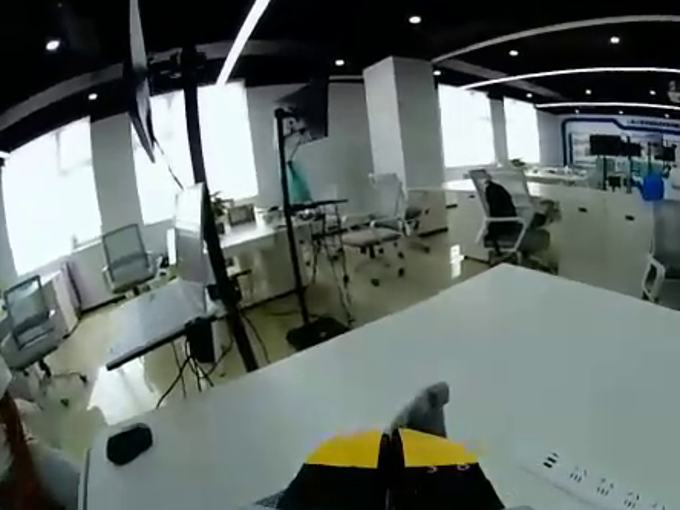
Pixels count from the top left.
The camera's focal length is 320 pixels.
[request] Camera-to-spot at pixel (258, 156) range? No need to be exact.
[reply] 4.5 m.
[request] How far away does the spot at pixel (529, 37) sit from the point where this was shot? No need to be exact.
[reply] 3.1 m.
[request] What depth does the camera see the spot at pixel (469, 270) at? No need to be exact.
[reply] 2.9 m.
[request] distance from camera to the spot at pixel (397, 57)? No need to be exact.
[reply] 3.8 m.
